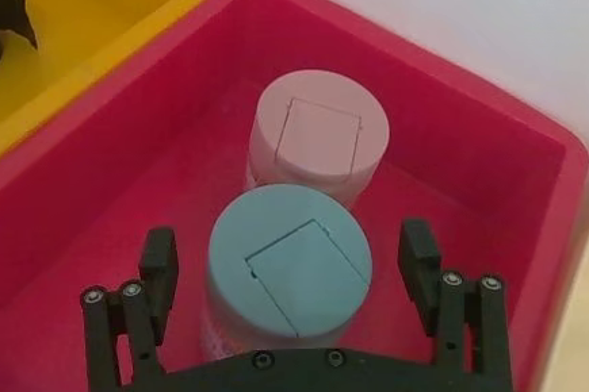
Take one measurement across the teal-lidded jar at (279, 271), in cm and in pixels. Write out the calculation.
Actual size ≈ 4.8 cm
Edge pixels: (207, 271), (371, 271)
Size in the image = 371 - 207 = 164 px
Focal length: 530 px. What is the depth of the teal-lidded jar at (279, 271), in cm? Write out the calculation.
Distance from the camera = focal length · actual size / size in the image = 530 · 4.8 / 164 = 15.5 cm
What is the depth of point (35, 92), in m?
0.284
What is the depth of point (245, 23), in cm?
27.1
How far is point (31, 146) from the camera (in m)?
0.185
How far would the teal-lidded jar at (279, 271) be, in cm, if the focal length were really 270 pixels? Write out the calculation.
Distance from the camera = focal length · actual size / size in the image = 270 · 4.8 / 164 = 7.9 cm
